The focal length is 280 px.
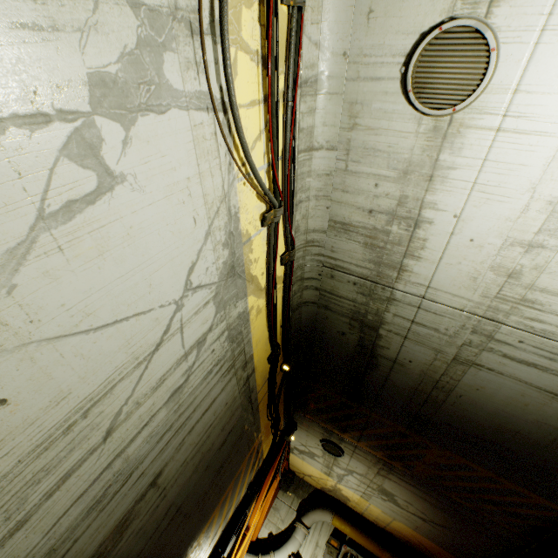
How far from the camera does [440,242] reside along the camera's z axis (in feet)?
12.8

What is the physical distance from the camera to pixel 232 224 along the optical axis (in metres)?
3.01

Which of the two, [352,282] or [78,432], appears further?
[352,282]

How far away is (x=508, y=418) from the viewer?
4.98 metres

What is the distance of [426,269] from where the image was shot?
421cm

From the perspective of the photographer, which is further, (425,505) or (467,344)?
(425,505)

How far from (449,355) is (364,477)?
6920 mm

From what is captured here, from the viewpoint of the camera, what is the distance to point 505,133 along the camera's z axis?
294cm

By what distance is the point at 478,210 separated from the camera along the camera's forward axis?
345cm

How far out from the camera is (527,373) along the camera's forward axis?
14.2 ft

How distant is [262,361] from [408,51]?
4.84 m

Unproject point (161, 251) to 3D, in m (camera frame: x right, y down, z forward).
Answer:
(-0.96, -0.22, 2.28)

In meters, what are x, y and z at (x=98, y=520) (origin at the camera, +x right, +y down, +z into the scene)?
(-1.72, 2.30, 2.65)

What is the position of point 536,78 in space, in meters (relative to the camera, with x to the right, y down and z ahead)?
(2.42, -1.88, 2.62)

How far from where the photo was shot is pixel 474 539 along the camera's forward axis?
795 cm

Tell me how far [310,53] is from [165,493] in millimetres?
5679

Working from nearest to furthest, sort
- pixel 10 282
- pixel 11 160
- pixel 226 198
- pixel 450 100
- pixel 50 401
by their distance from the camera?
pixel 11 160
pixel 10 282
pixel 50 401
pixel 226 198
pixel 450 100

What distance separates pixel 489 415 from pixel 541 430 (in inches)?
28.2

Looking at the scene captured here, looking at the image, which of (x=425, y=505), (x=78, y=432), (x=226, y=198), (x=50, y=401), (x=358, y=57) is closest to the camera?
(x=50, y=401)

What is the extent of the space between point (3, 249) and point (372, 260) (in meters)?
4.32

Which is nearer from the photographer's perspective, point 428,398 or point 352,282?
point 352,282

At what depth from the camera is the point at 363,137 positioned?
11.9 feet

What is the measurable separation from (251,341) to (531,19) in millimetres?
4663
